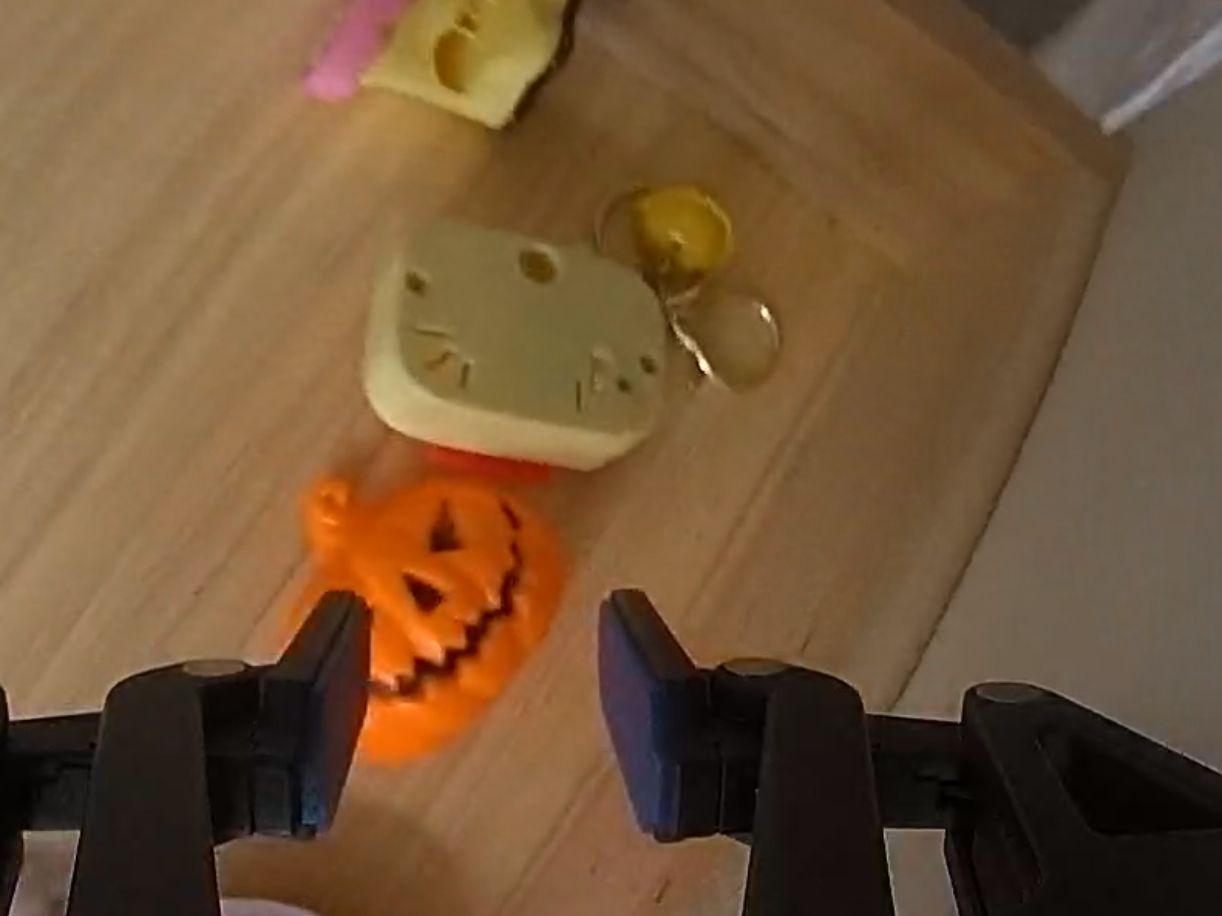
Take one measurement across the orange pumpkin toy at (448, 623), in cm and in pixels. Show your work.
Real size ≈ 4.1 cm
Endpoints: (383, 489), (489, 707)
Apparent size = √((489 − 383)² + (707 − 489)²) = 242 px
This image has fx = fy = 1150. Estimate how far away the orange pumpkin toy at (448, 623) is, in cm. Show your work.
Depth = focal length × real size / apparent size = 1150 × 4.1 / 242 = 19.5 cm
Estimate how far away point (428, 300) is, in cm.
19.0
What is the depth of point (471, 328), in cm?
19.0
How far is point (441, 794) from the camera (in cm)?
20.3
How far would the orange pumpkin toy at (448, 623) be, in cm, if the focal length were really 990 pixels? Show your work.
Depth = focal length × real size / apparent size = 990 × 4.1 / 242 = 16.8 cm
